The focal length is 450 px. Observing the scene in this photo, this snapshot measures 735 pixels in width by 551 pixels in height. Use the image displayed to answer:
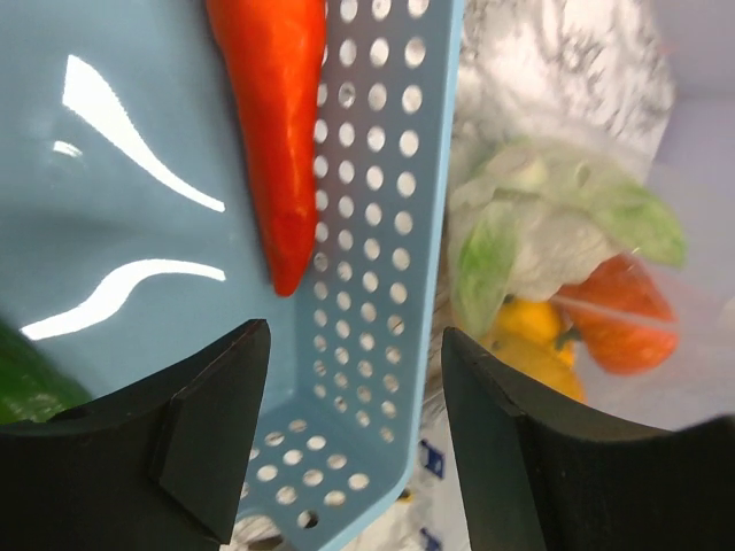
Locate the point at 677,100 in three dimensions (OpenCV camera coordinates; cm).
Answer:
(44.5, -26.2, 64.5)

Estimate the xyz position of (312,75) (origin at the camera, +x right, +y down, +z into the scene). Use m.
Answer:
(-0.021, -0.073, 0.159)

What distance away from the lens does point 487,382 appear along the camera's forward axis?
94 millimetres

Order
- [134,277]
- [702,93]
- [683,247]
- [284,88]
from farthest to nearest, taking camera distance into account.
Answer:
1. [702,93]
2. [683,247]
3. [134,277]
4. [284,88]

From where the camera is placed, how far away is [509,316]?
0.932ft

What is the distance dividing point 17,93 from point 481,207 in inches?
8.66

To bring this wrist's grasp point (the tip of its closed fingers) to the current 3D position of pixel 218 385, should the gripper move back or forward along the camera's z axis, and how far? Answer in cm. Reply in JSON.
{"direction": "back", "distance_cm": 4.7}

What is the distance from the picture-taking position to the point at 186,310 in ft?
0.646

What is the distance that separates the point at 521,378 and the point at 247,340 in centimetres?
7.2

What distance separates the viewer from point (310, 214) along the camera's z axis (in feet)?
0.627

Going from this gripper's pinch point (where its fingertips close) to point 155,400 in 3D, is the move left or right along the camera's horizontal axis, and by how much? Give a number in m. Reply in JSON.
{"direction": "left", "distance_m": 0.033}

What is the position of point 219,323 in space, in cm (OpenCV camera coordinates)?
(-7.1, 2.0, 21.2)

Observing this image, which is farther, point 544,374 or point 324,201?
point 544,374

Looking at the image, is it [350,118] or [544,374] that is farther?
[544,374]

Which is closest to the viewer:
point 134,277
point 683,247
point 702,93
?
point 134,277

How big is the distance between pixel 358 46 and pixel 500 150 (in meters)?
0.143

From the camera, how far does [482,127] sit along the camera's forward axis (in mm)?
317

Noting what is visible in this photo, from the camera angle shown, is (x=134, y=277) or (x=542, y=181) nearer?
(x=134, y=277)

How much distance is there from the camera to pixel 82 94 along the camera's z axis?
0.475 feet

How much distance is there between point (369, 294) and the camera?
0.196 meters

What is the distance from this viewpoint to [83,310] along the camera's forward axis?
16.7 centimetres

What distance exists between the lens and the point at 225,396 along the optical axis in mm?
107

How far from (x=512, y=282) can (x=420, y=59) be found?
14.6 cm

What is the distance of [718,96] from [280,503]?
0.765 meters

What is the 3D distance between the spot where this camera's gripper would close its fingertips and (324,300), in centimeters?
7.2

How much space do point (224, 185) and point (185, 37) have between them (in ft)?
0.184

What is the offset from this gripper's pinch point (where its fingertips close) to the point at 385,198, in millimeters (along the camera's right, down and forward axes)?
(12, -51, 25)
